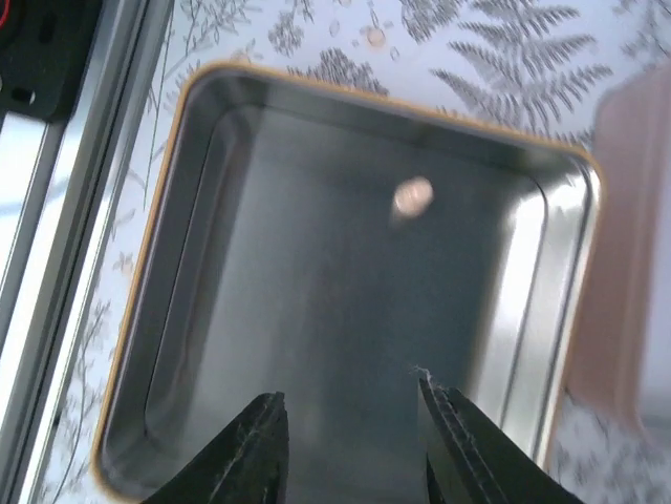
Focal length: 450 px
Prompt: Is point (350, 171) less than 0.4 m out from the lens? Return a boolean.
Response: true

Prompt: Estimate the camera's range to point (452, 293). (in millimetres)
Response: 234 mm.

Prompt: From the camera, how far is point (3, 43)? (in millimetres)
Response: Roughly 222 mm from the viewpoint.

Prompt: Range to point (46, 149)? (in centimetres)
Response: Roughly 23.1 cm.

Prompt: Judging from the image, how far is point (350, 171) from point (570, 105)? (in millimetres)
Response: My estimate is 129 mm.

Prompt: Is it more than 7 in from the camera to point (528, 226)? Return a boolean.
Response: true

